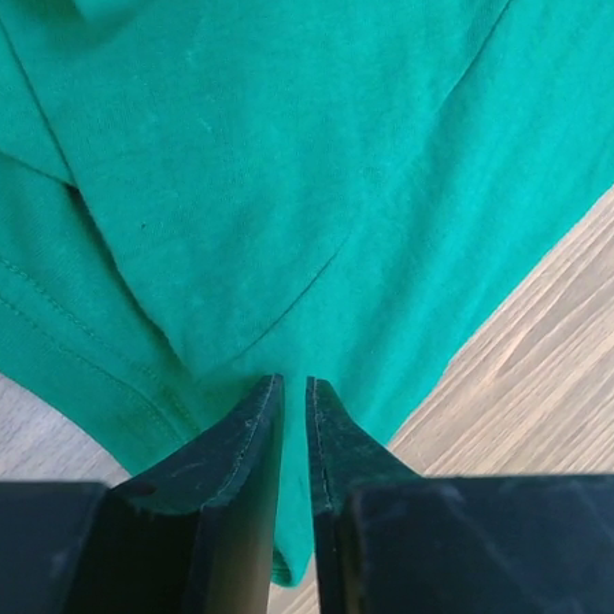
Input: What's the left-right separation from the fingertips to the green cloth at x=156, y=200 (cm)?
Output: Just about 3.3 cm left.
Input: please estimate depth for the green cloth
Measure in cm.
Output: About 13.3 cm from the camera.
